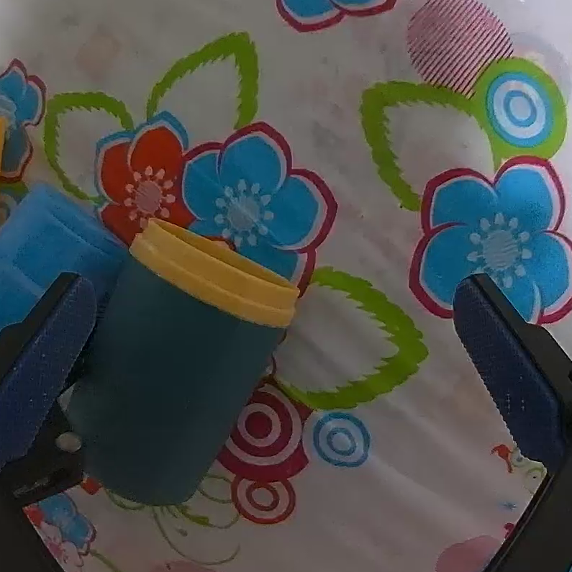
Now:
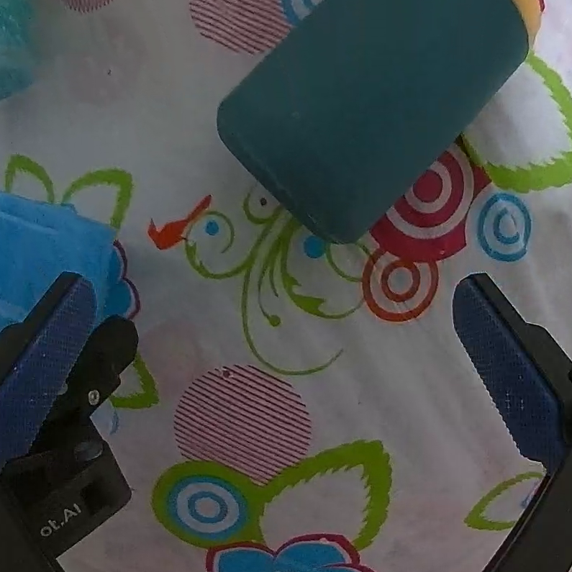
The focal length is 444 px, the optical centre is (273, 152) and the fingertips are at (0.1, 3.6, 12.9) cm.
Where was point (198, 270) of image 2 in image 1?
[120, 506]
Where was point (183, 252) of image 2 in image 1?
[106, 495]
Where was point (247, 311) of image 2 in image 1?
[163, 528]
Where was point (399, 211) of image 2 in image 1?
[242, 448]
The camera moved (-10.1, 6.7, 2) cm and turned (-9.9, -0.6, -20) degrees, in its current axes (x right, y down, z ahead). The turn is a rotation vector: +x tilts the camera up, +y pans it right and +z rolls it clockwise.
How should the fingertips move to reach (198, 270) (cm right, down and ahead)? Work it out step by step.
Same point in image 1: (120, 506)
Lens distortion: too large to triangulate
Depth by eye ~ 17.4 cm
Right of the camera ~ -3.0 cm
Down from the camera ~ 4.8 cm
Offset = (right, down, depth) - fingertips = (-3.0, 4.8, 17.4) - (0.1, 3.6, 12.9) = (-3.1, 1.2, 4.5) cm
Between the fingers? no
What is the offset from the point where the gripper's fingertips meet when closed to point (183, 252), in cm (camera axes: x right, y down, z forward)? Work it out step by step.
Same point in image 1: (106, 495)
Lens distortion: too large to triangulate
Depth by eye ~ 17.6 cm
Right of the camera ~ -3.7 cm
Down from the camera ~ 4.1 cm
Offset = (right, down, depth) - fingertips = (-3.7, 4.1, 17.6) - (0.1, 3.6, 12.9) = (-3.8, 0.5, 4.7) cm
Between the fingers? no
